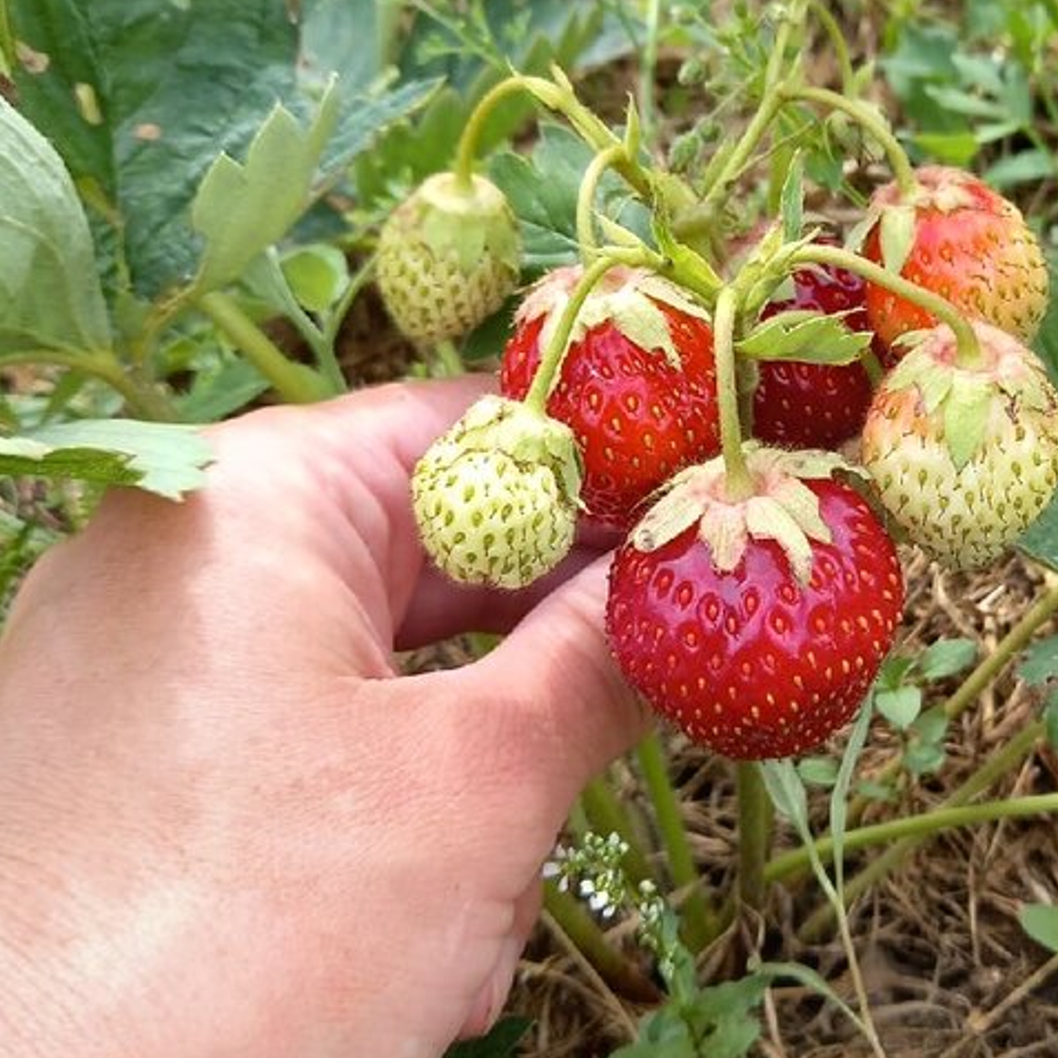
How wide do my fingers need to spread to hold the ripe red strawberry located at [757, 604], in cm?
A grasp on the ripe red strawberry located at [757, 604] requires a jaw opening of about 3.1cm.
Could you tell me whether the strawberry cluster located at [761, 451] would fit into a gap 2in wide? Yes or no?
No.
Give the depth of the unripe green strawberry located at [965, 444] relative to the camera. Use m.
The depth of the unripe green strawberry located at [965, 444] is 0.336m.
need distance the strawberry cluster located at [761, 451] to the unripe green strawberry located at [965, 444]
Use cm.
Between the strawberry cluster located at [761, 451] and the unripe green strawberry located at [965, 444], the distance is 2.7cm.
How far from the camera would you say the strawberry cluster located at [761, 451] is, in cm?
The distance from the camera to the strawberry cluster located at [761, 451] is 35.1cm.
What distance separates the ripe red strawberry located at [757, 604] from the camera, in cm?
In camera coordinates, the ripe red strawberry located at [757, 604] has a depth of 34.1cm.
